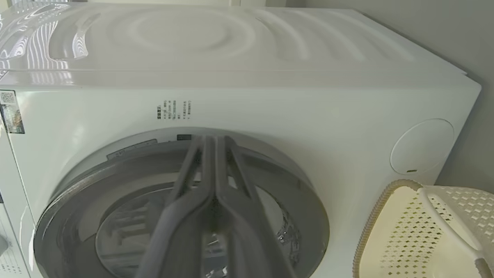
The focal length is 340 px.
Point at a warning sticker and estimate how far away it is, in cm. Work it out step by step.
Location: (172, 109)
Edges: (156, 110), (192, 110)
Span in the image = 192 - 156 = 36 px
Real span ≈ 5.1 cm
Depth = focal length * real span / span in the image = 340 * 5.1 / 36 = 48.2 cm
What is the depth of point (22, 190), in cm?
53.0
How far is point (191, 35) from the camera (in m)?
0.649
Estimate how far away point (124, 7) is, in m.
0.795
